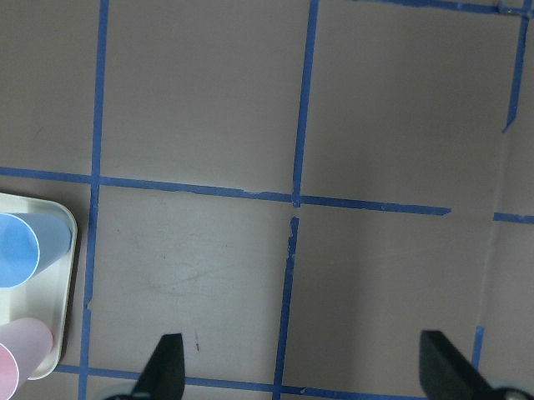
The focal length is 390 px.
* **remaining end effector advance to the cup at pixel column 48, row 243:** 242mm
* **TCP lateral offset to the cup at pixel column 48, row 243:** 245mm to the left
